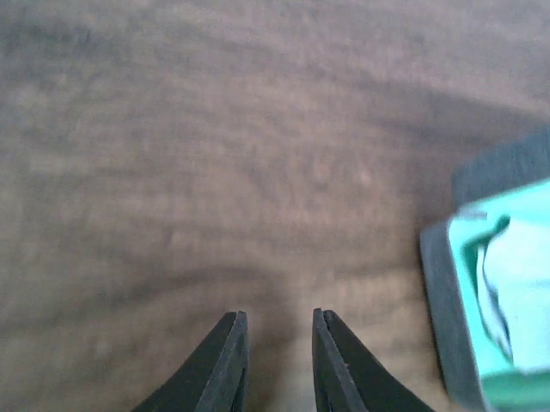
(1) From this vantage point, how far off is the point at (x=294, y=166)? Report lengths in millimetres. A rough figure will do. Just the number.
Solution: 128
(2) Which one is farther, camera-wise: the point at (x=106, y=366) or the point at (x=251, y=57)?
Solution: point at (x=251, y=57)
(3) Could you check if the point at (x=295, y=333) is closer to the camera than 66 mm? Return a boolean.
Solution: false
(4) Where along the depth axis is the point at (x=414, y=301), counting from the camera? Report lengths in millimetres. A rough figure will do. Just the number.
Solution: 124
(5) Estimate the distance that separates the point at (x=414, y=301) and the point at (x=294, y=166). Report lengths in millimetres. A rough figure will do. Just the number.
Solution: 67
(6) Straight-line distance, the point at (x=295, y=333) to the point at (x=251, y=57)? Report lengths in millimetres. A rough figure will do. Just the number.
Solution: 109
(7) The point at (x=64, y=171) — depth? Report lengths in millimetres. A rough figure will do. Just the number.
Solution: 100
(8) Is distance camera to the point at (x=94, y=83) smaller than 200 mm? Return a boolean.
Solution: true
